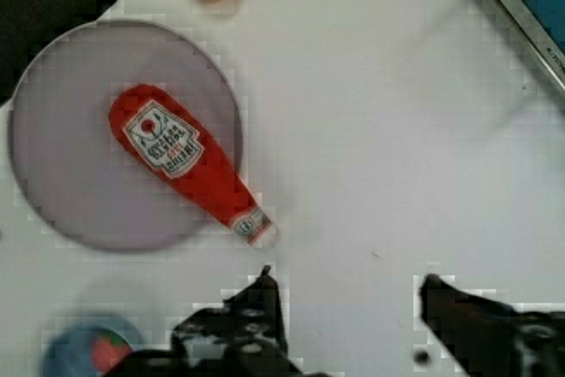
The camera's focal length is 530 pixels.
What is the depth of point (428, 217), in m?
0.58
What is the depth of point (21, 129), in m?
0.54
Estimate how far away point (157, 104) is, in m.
0.52
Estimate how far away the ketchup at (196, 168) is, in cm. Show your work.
Actual size ≈ 6.0 cm
Opposite edges: (177, 191), (216, 145)
Apparent size = sqrt((216 - 177)^2 + (191 - 145)^2) = 60 px
Distance = focal length * actual size / apparent size = 530 * 6.0 / 60 = 53.0 cm
